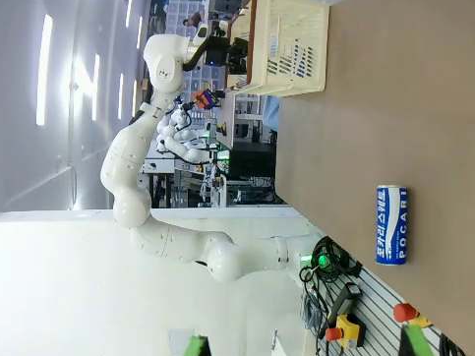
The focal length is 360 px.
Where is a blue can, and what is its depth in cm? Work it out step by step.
Position in the image: (390, 196)
Opposite edges: (391, 265), (392, 186)
Span in the image = sqrt((392 - 391)**2 + (265 - 186)**2) = 79 px
Actual span ~ 13.0 cm
Depth = focal length * actual span / span in the image = 360 * 13.0 / 79 = 59.2 cm
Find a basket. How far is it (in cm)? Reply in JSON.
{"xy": [283, 27], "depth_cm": 78.7}
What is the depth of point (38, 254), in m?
1.743
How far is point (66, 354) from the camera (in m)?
1.899
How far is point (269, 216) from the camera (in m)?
2.137
